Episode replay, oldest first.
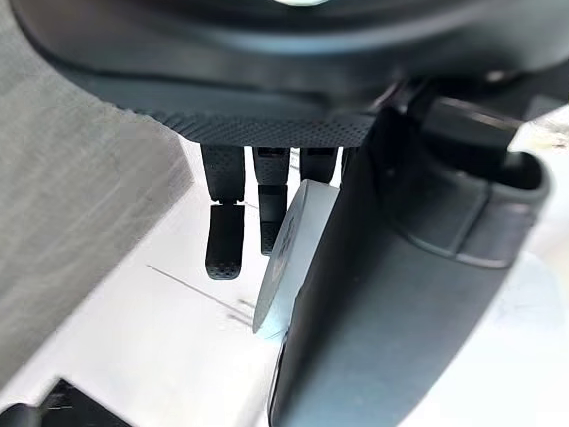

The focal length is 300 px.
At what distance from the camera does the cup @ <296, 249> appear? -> From where the picture was taken, the cup @ <296, 249> is about 0.105 m away.
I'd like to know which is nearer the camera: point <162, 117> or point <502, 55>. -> From the camera's viewpoint, the closer of point <162, 117> and point <502, 55> is point <502, 55>.
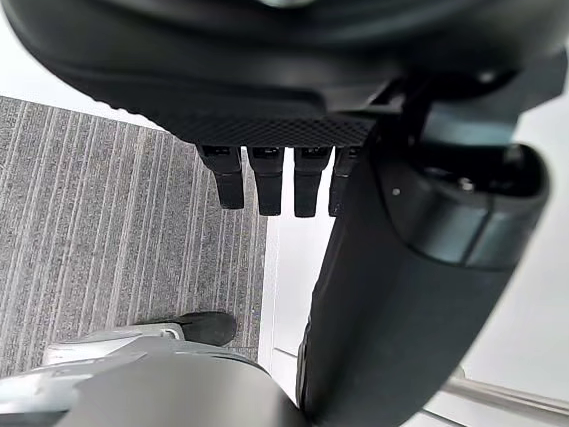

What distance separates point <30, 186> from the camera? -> The distance from the camera to point <30, 186> is 0.552 m.
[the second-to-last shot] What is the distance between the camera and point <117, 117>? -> Point <117, 117> has a depth from the camera of 0.928 m.
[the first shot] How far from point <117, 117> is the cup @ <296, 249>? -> Straight-line distance, the cup @ <296, 249> to point <117, 117>: 1.008 m.
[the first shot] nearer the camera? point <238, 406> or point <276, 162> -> The nearer to the camera, of point <238, 406> and point <276, 162>, is point <276, 162>.
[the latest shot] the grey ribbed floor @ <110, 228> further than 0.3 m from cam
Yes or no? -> yes
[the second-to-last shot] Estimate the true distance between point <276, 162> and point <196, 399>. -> distance from point <276, 162> to point <196, 399> is roughly 0.943 m
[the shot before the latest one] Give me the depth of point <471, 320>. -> Relative to the camera, point <471, 320> sits at a depth of 0.047 m.
